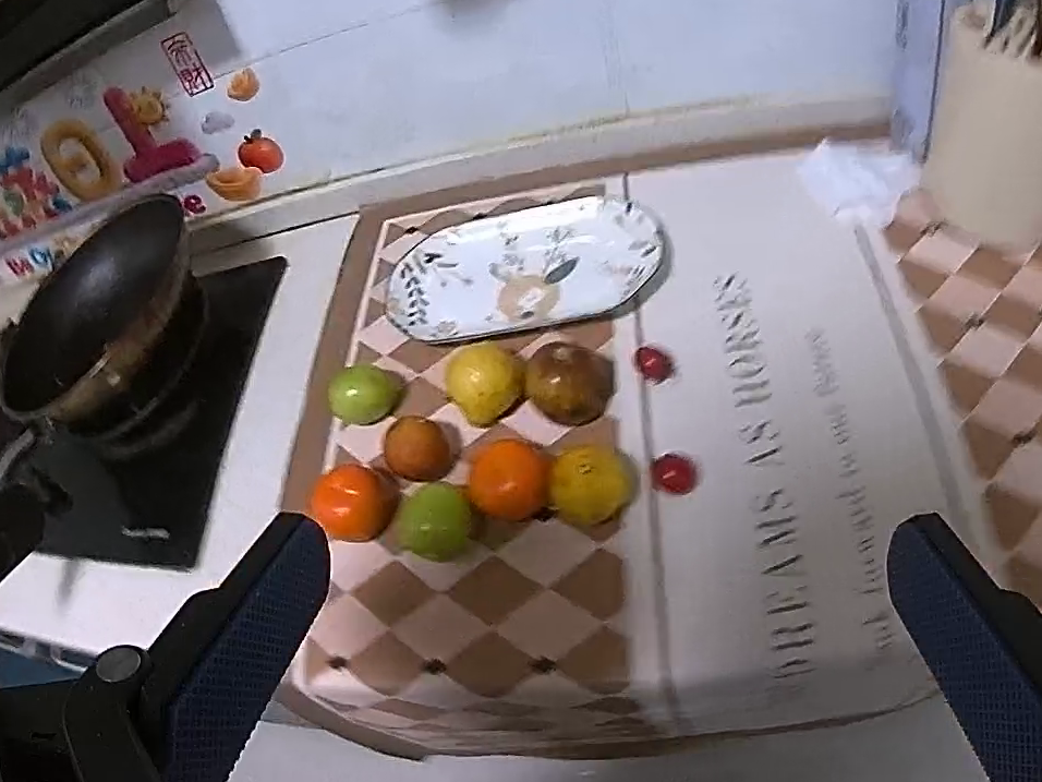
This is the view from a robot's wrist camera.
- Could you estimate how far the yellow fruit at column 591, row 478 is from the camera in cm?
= 45
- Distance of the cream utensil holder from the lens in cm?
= 47
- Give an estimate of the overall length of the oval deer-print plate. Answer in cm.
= 27
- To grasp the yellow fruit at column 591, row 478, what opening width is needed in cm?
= 6
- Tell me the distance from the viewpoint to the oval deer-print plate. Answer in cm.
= 65
